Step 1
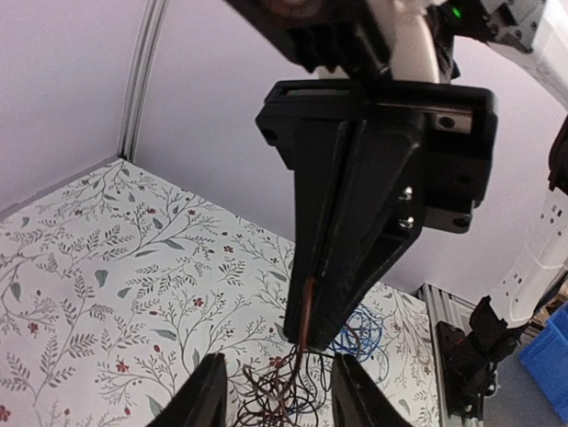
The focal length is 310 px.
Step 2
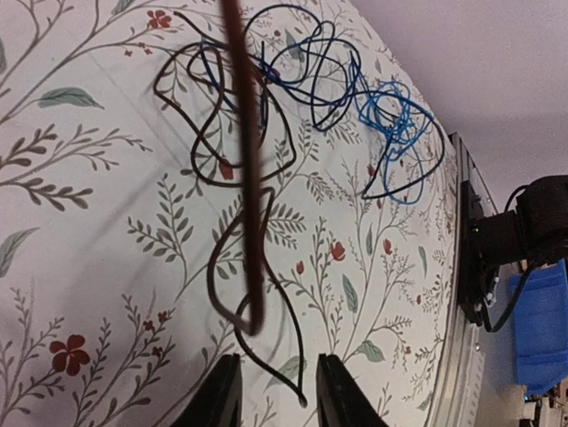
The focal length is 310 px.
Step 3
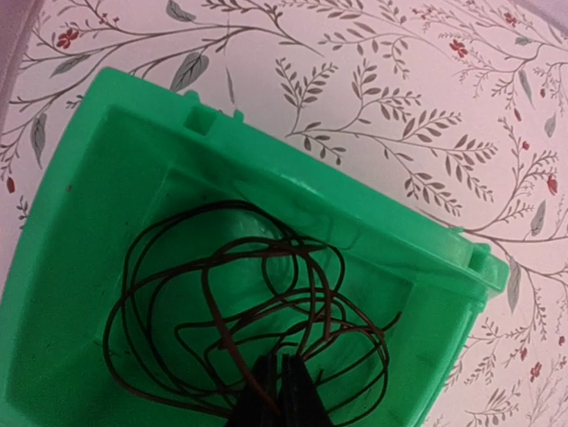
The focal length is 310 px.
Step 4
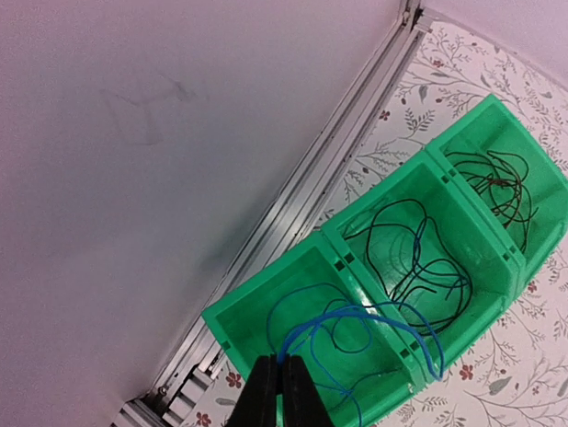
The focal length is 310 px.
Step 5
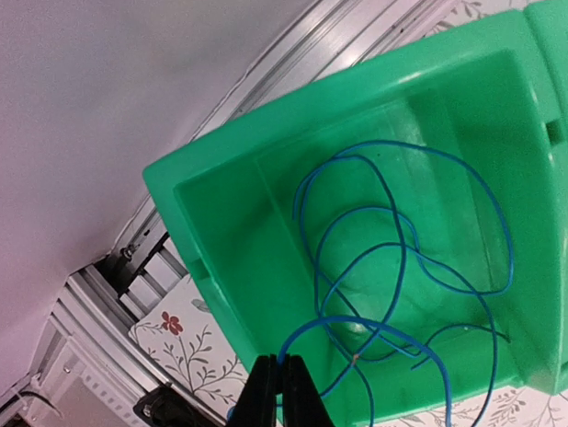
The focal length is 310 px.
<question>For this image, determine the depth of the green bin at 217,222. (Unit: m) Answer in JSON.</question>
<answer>{"answer_m": 0.101}</answer>
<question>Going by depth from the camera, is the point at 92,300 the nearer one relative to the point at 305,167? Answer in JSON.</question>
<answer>{"answer": false}</answer>
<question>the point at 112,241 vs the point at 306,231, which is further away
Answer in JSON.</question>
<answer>{"answer": "point at 112,241"}</answer>
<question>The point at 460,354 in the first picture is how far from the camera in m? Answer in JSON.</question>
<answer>{"answer_m": 0.414}</answer>
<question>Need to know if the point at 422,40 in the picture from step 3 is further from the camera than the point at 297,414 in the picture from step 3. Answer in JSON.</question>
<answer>{"answer": true}</answer>
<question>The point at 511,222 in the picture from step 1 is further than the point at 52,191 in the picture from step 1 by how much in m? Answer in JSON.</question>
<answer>{"answer_m": 0.095}</answer>
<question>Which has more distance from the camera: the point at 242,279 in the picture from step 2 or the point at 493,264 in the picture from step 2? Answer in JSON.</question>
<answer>{"answer": "point at 493,264 in the picture from step 2"}</answer>
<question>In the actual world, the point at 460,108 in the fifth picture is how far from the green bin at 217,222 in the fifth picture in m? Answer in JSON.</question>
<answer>{"answer_m": 0.109}</answer>
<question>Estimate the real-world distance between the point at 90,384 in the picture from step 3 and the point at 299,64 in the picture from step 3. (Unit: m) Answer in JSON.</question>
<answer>{"answer_m": 0.187}</answer>
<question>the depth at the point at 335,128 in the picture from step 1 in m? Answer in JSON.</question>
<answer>{"answer_m": 0.110}</answer>
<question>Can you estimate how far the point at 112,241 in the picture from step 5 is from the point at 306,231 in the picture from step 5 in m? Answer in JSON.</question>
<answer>{"answer_m": 0.184}</answer>
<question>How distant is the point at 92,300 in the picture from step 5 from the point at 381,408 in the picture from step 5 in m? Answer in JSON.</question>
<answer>{"answer_m": 0.231}</answer>
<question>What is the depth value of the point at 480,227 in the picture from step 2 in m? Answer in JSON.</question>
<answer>{"answer_m": 0.322}</answer>
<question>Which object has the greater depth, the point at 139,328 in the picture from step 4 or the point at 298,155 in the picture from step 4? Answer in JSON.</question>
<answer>{"answer": "point at 298,155 in the picture from step 4"}</answer>
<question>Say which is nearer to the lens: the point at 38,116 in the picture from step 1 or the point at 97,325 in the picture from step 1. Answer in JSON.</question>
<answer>{"answer": "point at 97,325 in the picture from step 1"}</answer>
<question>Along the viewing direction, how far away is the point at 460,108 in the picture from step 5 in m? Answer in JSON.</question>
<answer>{"answer_m": 0.114}</answer>
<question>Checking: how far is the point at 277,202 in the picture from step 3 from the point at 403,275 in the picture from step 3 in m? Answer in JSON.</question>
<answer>{"answer_m": 0.085}</answer>
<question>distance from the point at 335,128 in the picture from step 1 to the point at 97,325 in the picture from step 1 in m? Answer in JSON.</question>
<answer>{"answer_m": 0.338}</answer>
